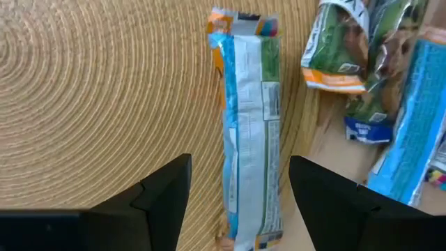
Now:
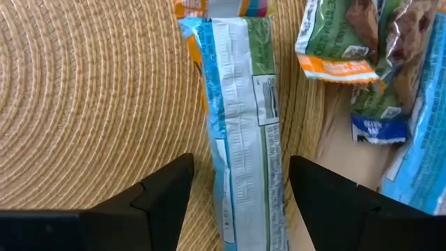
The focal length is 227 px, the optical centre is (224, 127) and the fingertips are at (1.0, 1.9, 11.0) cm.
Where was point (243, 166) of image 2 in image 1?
[249, 151]
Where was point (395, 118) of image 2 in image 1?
[382, 122]
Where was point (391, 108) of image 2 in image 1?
[378, 114]
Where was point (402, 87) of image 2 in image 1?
[387, 97]
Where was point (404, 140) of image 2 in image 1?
[388, 141]
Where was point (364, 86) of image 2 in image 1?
[354, 95]
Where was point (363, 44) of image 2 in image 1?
[355, 63]
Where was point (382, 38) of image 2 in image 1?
[372, 58]
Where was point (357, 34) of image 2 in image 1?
[350, 55]
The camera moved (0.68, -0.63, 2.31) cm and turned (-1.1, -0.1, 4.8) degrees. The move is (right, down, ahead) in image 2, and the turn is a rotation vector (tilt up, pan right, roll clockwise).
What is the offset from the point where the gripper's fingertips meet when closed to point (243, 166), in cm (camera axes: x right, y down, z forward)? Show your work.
In image 1: (249, 151)
Lens distortion: small
Corrected for the turn = (249, 151) rotated by (1.1, 0.1, -4.8) degrees = (251, 144)
Parallax in y = 144 − 166 = -22 px
Pixels from centre = 144 − 127 = 17 px
Depth = (focal length × move down − pixels from centre × move ahead) / parallax = (227 × (-0.63) − 17 × 2.31) / (-22) = (-143.01 − 39.27) / (-22) = -182.28 / (-22) = 8.3 cm
Right of the camera = (x − centre x) × depth / focal length = (243 − 224) × 8.3 / 227 = 0.7 cm
Down from the camera = (y − centre y) × depth / focal length = (166 − 127) × 8.3 / 227 = 1.4 cm
From the fingertips = (right, down, depth) − fingertips = (0.7, 1.4, 8.3) − (1.0, 1.9, 11.0) = (-0.3, -0.5, -2.7) cm
Between the fingers? maybe
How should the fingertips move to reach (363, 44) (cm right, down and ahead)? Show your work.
In image 1: (355, 63)
Lens distortion: small
Corrected for the turn = (355, 63) rotated by (1.1, 0.1, -4.8) degrees = (350, 47)
Parallax in x = 350 − 363 = -13 px
Pixels from centre = 350 − 224 = 126 px
Depth = (focal length × move right − pixels from centre × move ahead) / parallax = (227 × 0.68 − 126 × 2.31) / (-13) = (154.36 − 291.06) / (-13) = -136.7 / (-13) = 10.5 cm
Right of the camera = (x − centre x) × depth / focal length = (363 − 224) × 10.5 / 227 = 6.4 cm
Down from the camera = (y − centre y) × depth / focal length = (44 − 127) × 10.5 / 227 = -3.8 cm
From the fingertips = (right, down, depth) − fingertips = (6.4, -3.8, 10.5) − (1.0, 1.9, 11.0) = (5.4, -5.7, -0.5) cm
Between the fingers? no
